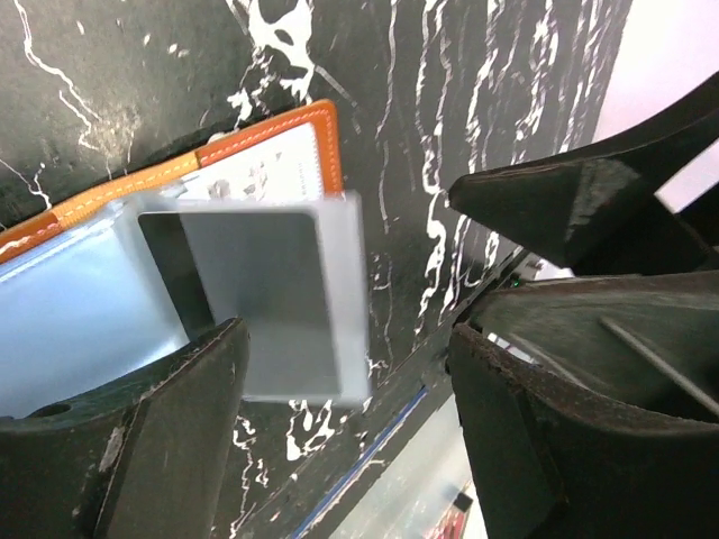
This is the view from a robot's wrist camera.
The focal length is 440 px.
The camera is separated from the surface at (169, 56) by 13 centimeters.
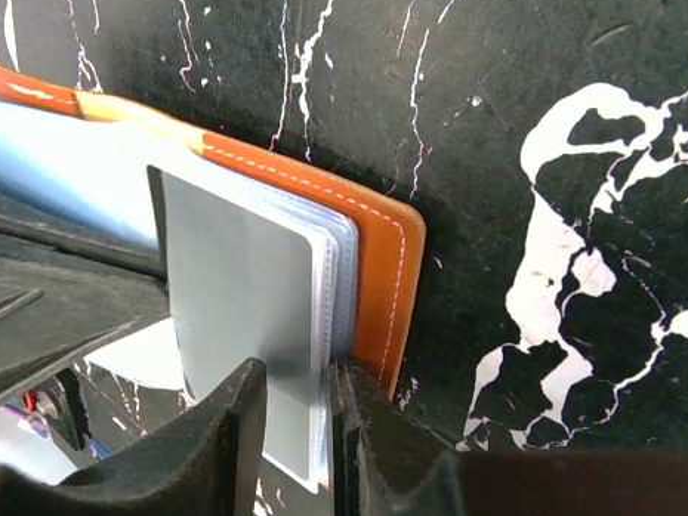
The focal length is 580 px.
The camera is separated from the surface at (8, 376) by 17 centimeters.
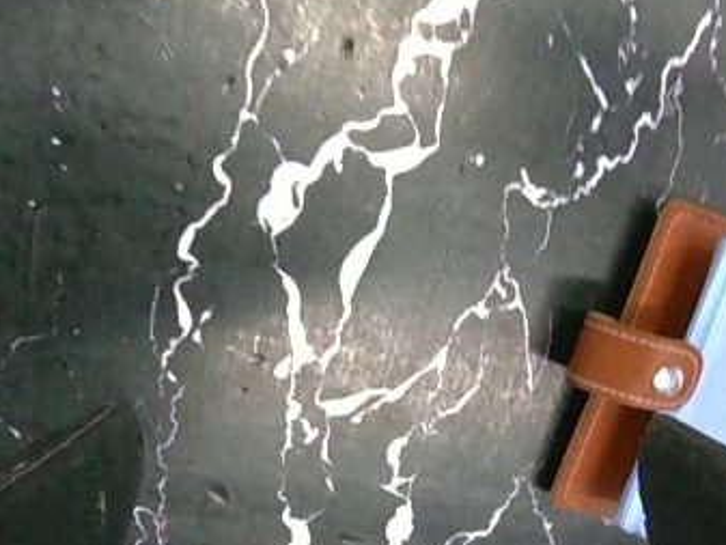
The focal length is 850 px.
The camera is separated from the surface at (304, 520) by 26 centimeters.
